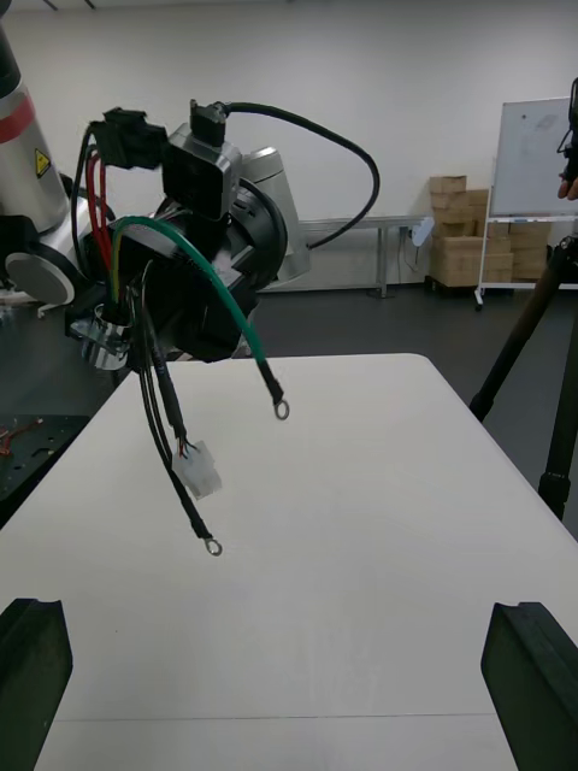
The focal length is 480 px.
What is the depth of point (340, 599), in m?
0.487
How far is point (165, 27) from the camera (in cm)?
456.5
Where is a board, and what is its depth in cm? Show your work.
Location: (529, 170)
Endpoints: (532, 102), (534, 214)
Span in the image = sqrt((534 - 532)^2 + (214 - 102)^2) = 112 px
Real span: about 92.0 cm
Depth = focal length * real span / span in the image = 480 * 92.0 / 112 = 394.3 cm
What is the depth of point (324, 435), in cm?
82.2
